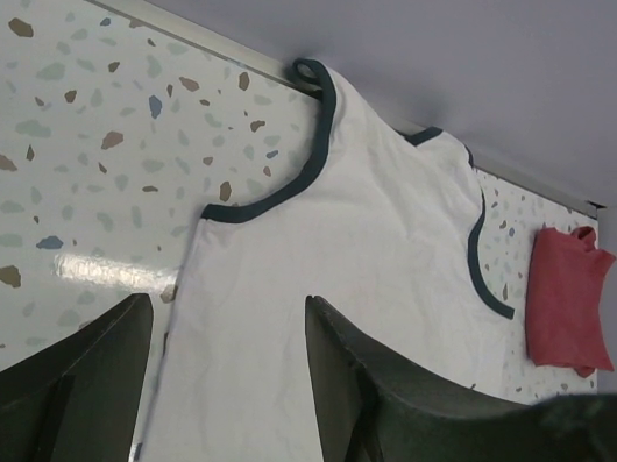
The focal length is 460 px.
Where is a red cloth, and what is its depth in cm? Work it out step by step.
Position in the image: (568, 269)
Endpoints: (568, 365), (571, 233)
Size in pixels = √((571 - 568)² + (365 - 233)²) = 132 px
Actual size ≈ 20.0 cm
Depth = focal length × actual size / size in pixels = 460 × 20.0 / 132 = 69.7 cm
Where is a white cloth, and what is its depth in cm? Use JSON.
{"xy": [373, 240], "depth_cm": 53.4}
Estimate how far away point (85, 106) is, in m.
0.39
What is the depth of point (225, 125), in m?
0.45
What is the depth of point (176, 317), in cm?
41.0
